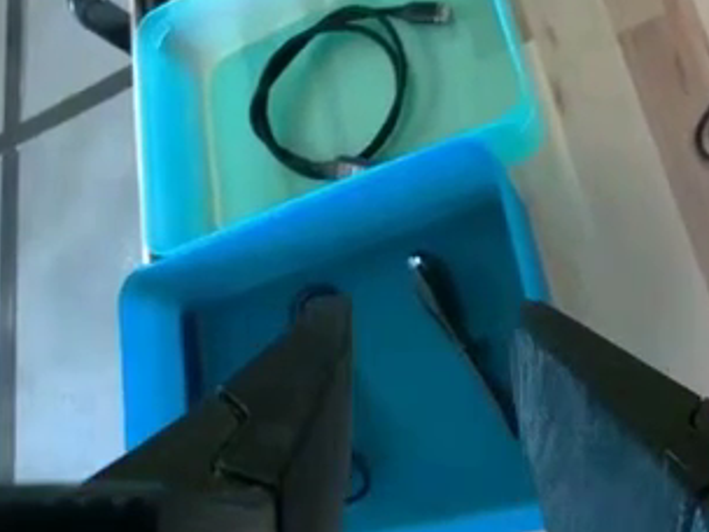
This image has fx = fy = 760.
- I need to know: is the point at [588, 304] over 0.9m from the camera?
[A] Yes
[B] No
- B
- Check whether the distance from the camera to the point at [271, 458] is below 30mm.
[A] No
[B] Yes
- A
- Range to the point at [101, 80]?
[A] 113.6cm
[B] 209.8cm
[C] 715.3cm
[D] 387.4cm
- B
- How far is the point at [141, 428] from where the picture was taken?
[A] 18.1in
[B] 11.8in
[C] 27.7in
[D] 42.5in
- A
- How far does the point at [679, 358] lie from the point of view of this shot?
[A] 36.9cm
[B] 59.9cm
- A
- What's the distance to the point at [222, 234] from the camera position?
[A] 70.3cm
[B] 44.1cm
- B
